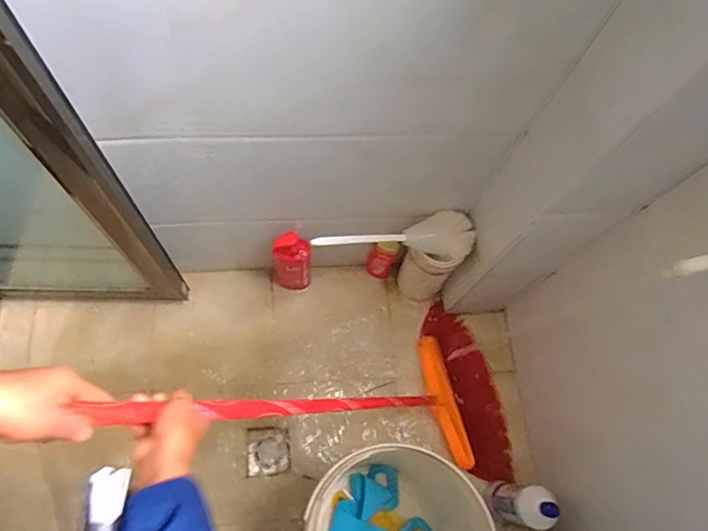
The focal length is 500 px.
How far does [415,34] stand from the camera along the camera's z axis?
614 millimetres

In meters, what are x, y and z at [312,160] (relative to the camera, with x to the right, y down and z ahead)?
(-0.072, -0.177, 0.842)

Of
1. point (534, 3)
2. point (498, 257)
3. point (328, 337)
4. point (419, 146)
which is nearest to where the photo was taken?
point (534, 3)

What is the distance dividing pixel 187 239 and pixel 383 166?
48.9cm

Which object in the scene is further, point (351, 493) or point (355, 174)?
point (351, 493)

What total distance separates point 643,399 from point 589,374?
108mm

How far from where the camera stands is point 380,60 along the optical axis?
2.130ft

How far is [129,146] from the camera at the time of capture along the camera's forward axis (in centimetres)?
75.9

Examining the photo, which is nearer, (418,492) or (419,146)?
(419,146)

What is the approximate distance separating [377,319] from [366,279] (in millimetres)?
113

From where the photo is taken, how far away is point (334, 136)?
785 mm

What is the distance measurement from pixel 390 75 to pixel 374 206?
0.37 meters

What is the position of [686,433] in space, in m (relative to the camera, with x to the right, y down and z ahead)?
(0.592, 0.300, 0.937)

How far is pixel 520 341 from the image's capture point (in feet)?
3.99

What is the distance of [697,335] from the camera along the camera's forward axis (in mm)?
962

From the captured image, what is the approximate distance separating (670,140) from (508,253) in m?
0.35

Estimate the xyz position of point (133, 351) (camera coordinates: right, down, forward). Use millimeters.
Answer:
(-533, 208, 1169)

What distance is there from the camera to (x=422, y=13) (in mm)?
586

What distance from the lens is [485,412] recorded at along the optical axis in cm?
120.1

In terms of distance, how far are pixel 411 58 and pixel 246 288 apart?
80.4 centimetres

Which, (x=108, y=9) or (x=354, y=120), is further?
(x=354, y=120)

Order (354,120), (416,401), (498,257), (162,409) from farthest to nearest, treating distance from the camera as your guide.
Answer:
(416,401)
(498,257)
(354,120)
(162,409)

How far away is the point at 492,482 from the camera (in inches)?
45.06
